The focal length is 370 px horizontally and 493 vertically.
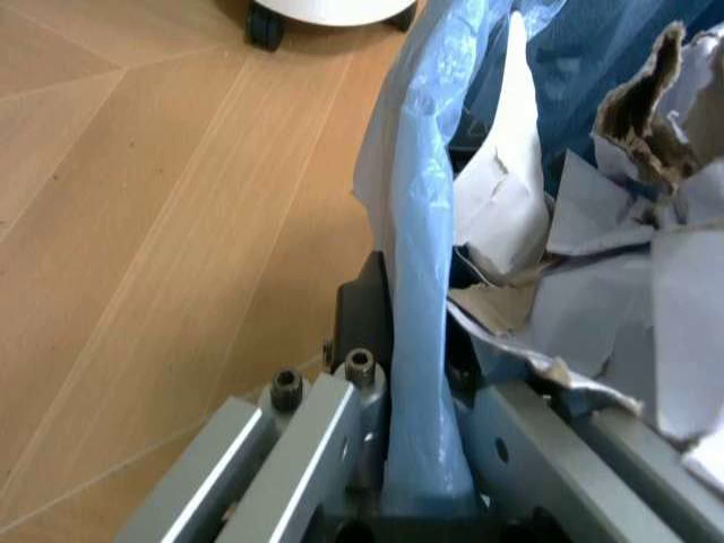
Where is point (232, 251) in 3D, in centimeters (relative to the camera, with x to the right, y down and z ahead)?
(-15.8, -2.0, 45.7)

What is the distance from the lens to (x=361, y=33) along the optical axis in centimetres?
62.2

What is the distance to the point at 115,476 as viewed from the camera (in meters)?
0.36

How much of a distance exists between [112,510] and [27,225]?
0.900 feet

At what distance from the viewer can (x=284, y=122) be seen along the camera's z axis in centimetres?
53.6

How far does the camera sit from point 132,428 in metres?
0.38

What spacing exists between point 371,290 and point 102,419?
39.4 cm

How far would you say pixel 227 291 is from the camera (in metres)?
0.44

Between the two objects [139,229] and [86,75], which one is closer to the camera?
[139,229]

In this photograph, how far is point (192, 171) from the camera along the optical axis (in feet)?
1.59

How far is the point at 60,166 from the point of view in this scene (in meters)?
0.46

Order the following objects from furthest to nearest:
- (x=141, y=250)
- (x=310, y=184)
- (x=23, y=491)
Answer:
(x=310, y=184) → (x=141, y=250) → (x=23, y=491)

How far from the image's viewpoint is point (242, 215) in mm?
475

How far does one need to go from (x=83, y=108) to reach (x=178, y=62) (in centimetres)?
13.5

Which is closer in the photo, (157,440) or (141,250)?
(157,440)

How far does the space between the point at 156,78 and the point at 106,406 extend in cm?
35.1

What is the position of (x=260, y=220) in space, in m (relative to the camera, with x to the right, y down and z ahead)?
(-0.128, -0.052, 0.478)
